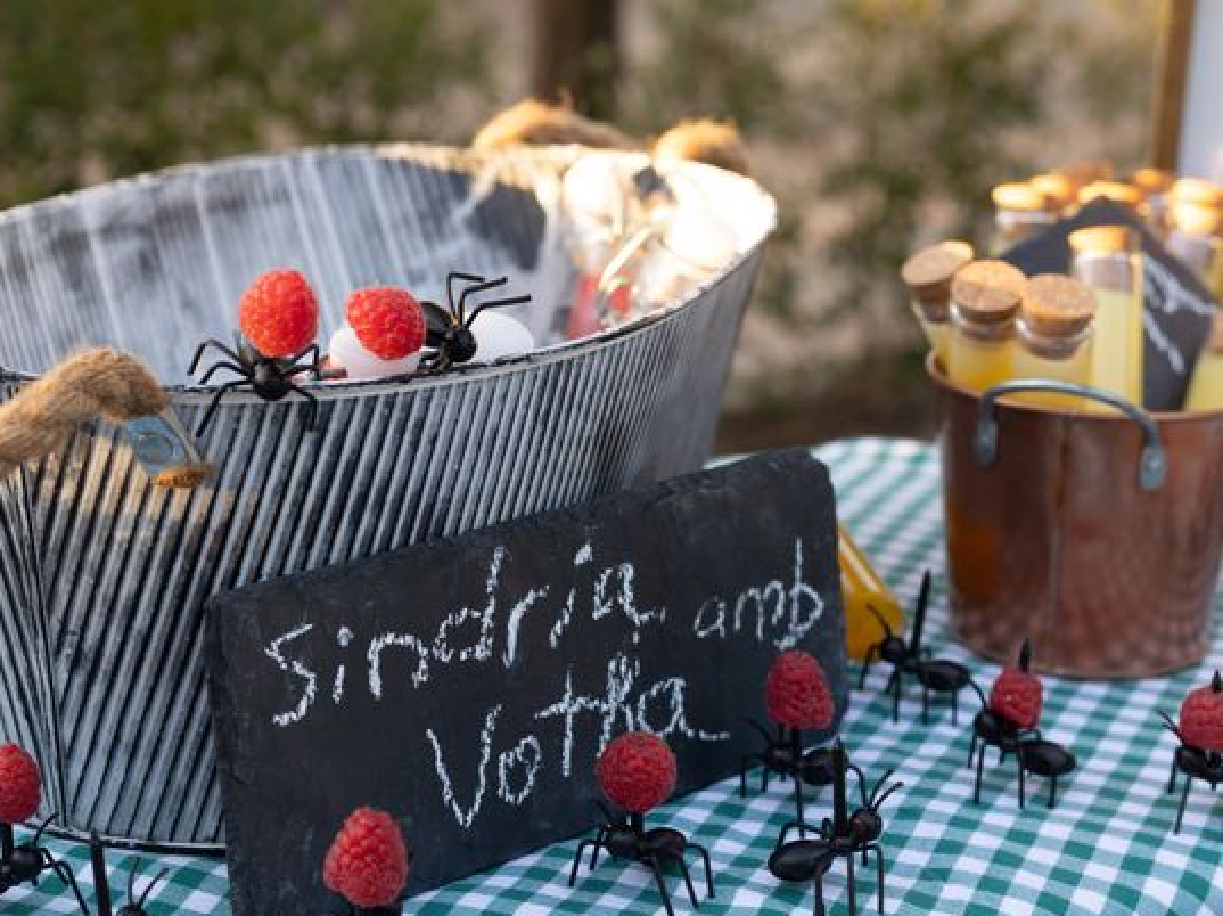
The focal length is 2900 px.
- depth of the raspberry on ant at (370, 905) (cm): 70
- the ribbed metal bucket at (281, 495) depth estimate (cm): 73
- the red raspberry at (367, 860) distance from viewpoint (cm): 69
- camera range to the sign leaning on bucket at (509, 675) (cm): 76
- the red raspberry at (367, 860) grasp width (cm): 2
